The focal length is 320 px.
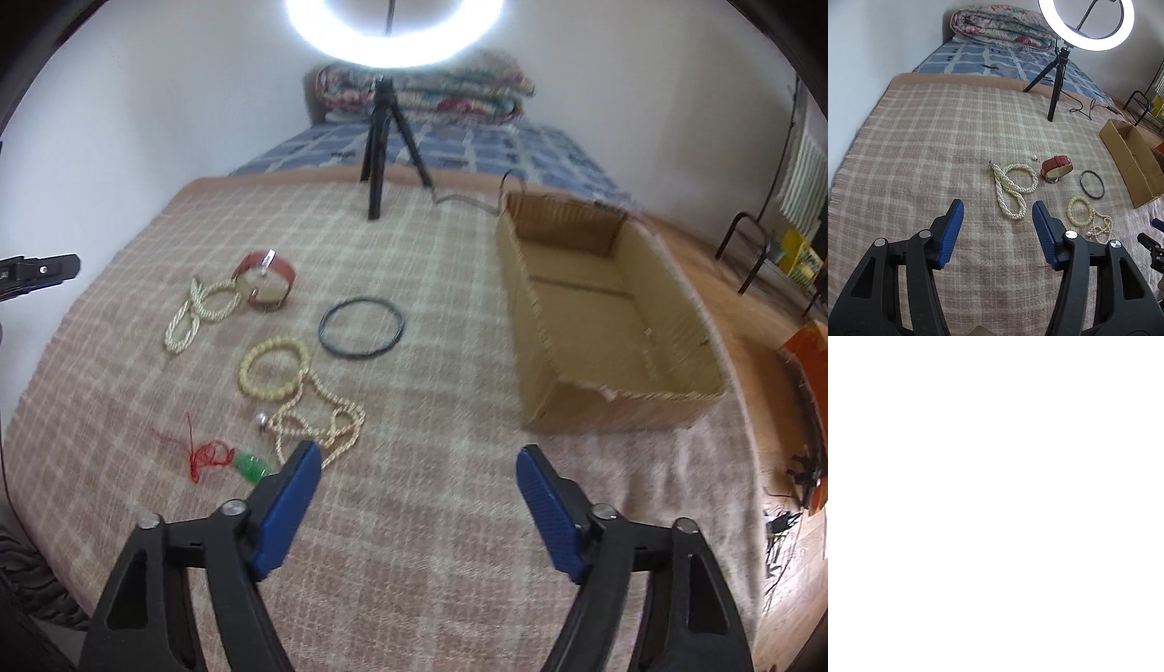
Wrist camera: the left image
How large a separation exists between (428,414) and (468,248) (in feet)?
0.705

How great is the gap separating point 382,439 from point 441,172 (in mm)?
481

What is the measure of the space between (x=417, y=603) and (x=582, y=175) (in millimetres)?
914

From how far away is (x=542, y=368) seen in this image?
0.179 meters

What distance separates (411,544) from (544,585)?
0.087 m

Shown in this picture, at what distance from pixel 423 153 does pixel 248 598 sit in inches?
31.20

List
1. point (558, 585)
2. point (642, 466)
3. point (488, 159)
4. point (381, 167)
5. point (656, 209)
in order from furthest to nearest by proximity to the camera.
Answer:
point (656, 209), point (488, 159), point (381, 167), point (642, 466), point (558, 585)

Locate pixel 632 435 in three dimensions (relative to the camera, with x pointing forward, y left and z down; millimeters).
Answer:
(204, -169, 60)

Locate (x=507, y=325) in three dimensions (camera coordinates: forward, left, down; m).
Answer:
(0.269, -0.079, -0.029)

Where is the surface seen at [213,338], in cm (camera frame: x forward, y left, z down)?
(25.6, 19.1, -2.0)

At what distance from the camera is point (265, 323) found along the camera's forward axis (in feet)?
0.876

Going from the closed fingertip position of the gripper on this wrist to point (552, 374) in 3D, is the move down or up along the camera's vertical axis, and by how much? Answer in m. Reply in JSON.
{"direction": "up", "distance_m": 0.028}

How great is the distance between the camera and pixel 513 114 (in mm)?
825

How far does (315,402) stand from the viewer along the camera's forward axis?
0.725ft

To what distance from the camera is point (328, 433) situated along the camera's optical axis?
20.6 cm

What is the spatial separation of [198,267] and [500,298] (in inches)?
14.32

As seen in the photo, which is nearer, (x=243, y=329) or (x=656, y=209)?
(x=243, y=329)

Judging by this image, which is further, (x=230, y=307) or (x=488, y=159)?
(x=488, y=159)

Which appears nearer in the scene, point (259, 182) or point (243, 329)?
point (243, 329)

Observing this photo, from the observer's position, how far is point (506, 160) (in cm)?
63.8

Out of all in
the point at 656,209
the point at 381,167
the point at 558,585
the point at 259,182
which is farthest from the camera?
the point at 656,209

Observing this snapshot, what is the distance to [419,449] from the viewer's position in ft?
0.663

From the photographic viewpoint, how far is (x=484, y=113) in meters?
0.841

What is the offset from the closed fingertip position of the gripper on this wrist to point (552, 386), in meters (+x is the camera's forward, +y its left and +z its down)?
(0.037, -0.075, -0.021)

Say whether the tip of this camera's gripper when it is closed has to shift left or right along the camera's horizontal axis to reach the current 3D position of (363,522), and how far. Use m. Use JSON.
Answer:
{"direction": "left", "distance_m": 0.033}

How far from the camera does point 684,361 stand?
0.214 metres

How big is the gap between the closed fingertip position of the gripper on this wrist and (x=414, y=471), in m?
0.072
